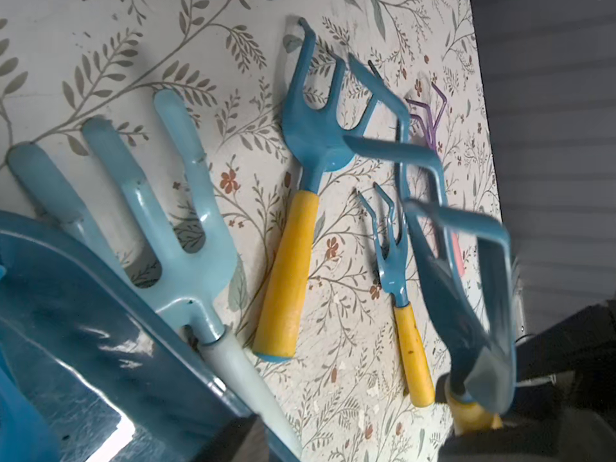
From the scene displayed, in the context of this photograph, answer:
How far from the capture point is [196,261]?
0.24 m

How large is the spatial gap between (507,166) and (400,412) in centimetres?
43.7

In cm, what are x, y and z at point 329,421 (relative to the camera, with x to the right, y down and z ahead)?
(2.1, 13.3, 34.3)

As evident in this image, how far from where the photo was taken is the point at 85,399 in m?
0.21

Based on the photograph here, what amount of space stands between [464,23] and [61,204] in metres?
0.50

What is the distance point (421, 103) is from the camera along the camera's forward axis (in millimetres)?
430

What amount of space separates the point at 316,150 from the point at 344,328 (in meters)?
0.14

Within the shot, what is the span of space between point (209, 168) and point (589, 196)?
61.6cm

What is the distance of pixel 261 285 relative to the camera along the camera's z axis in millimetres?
289

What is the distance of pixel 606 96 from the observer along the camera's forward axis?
53.2 cm

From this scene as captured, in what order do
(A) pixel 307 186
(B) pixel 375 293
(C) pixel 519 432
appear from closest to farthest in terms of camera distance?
(C) pixel 519 432, (A) pixel 307 186, (B) pixel 375 293

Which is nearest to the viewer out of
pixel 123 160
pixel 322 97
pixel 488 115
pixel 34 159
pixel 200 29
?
pixel 34 159

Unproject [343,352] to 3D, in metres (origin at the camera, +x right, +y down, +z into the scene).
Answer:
(0.032, 0.089, 0.353)

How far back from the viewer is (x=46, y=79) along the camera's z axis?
19.7cm

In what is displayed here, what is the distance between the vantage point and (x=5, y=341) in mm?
194

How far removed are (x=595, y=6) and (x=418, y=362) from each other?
492mm

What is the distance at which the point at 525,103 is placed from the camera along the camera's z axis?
60.6 cm

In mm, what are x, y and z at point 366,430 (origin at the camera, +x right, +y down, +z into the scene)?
(54, 159, 383)

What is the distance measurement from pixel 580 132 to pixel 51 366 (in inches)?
25.91

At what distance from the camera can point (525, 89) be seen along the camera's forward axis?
596mm

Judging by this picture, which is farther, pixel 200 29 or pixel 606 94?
pixel 606 94

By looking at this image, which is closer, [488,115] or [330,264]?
[330,264]

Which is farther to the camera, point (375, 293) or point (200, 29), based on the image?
point (375, 293)
